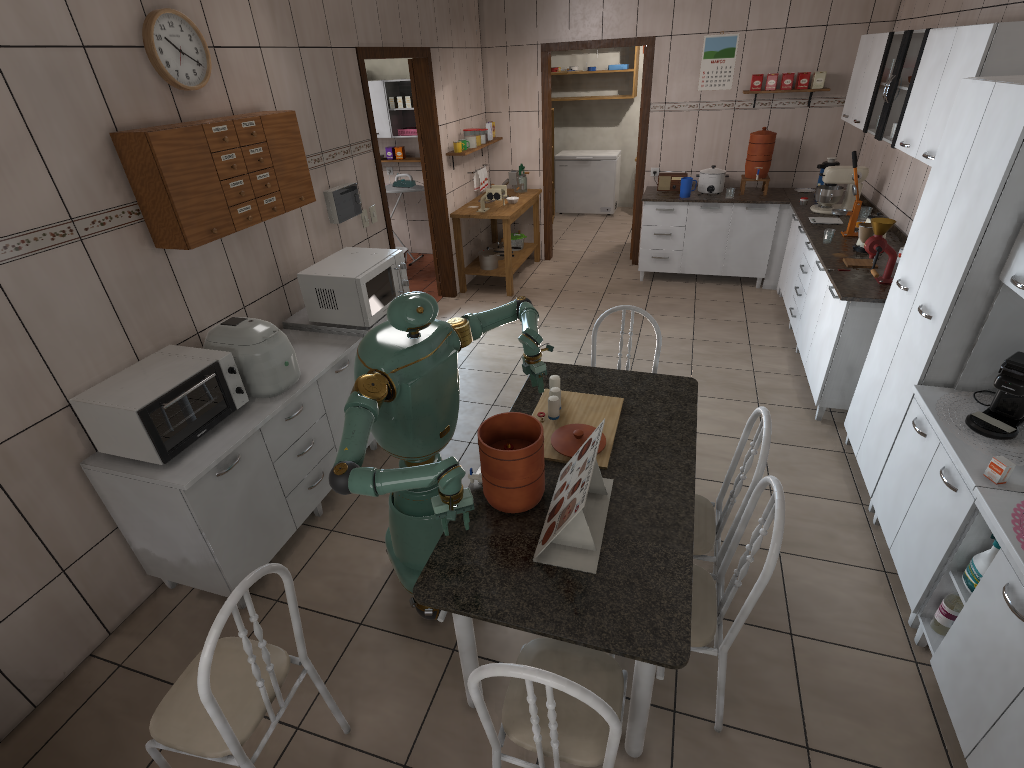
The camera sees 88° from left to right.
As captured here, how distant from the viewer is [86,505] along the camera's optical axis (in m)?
2.162

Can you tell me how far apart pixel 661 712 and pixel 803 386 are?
2630 mm

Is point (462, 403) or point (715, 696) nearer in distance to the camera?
point (715, 696)

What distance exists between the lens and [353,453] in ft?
4.854

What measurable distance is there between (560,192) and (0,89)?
689.8 cm

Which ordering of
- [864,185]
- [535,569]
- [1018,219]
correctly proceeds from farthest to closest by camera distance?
[864,185], [1018,219], [535,569]

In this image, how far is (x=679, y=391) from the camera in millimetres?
2377

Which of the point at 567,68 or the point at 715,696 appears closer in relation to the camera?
the point at 715,696

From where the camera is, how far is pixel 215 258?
2.620 m

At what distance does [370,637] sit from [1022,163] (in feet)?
9.907

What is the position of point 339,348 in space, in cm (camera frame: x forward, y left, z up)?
(286.6, 93.5, 19.2)

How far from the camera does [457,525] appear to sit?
1754mm

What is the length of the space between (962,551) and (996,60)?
83.06 inches

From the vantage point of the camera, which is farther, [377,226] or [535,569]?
[377,226]

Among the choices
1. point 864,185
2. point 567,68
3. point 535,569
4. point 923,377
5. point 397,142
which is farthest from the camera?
point 567,68

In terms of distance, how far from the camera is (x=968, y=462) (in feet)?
6.086

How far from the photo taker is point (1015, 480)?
177.0 centimetres

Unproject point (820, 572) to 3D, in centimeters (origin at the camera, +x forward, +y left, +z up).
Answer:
(241.9, -141.1, -86.2)

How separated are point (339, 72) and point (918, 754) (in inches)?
171.14

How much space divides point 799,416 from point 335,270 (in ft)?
9.882

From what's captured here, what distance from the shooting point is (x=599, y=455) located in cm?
200.6

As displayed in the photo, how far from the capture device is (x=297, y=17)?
2953 millimetres

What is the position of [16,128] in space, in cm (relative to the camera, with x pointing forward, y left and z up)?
(179.4, 168.1, 86.7)
